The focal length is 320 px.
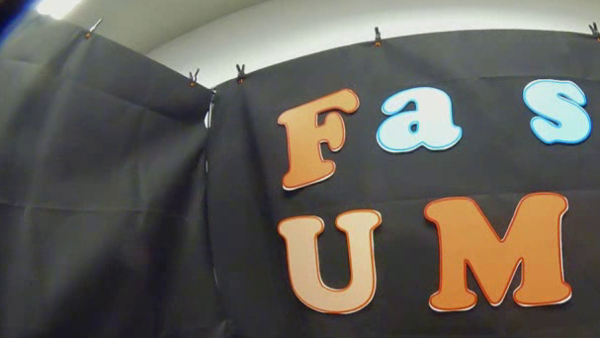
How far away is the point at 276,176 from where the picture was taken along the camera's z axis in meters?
0.99

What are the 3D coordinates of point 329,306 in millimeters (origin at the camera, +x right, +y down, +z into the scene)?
(64, 414, 772)

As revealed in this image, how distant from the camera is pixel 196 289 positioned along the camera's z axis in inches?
35.62

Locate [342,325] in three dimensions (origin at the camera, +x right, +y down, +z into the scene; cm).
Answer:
(9.3, 46.4, 73.5)

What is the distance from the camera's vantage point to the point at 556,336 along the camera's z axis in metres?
0.43

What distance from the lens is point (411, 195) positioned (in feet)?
2.43

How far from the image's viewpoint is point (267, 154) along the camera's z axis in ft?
3.39

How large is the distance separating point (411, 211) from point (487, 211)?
0.613 ft

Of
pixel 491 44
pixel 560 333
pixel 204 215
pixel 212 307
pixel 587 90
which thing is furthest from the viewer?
pixel 204 215

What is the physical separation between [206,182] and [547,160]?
1063 mm

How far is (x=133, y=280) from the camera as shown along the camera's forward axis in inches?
28.44

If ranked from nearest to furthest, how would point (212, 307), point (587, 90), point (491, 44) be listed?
point (587, 90) → point (491, 44) → point (212, 307)

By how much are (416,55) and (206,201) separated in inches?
34.08

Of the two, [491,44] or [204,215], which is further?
[204,215]

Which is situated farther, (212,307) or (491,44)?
(212,307)

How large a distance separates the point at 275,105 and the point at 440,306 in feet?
2.90

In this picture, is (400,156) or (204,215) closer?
(400,156)

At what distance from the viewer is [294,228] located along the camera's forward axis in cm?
90.1

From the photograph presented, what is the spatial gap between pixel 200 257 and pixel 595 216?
1.13 meters

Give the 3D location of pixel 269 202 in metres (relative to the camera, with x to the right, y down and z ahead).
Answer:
(-0.096, 0.111, 0.977)

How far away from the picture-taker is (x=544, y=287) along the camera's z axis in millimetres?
494

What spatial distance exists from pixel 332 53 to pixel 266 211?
2.115 ft

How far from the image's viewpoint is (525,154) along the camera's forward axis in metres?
0.62
